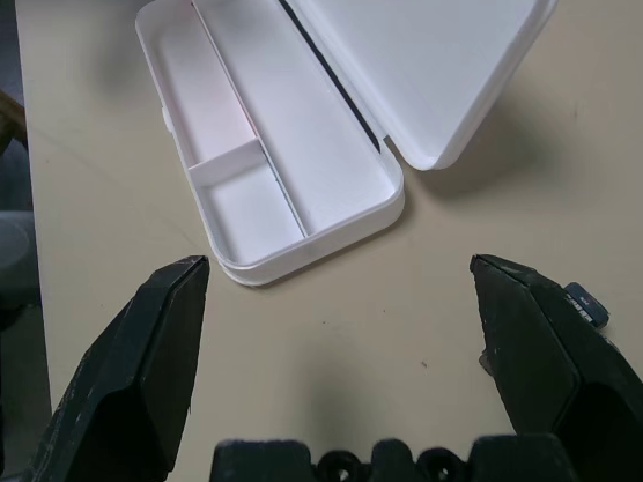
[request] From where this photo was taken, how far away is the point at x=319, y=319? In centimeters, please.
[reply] 18.1 centimeters from the camera.
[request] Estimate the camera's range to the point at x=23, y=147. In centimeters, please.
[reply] I'd estimate 135.6 centimeters.
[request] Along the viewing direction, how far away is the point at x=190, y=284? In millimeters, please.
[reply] Somewhere near 104 millimeters.
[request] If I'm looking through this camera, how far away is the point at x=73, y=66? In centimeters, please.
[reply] The camera is 28.1 centimeters from the point at x=73, y=66.
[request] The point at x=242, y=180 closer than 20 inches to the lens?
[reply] Yep
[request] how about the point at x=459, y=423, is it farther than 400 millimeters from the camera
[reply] Nope
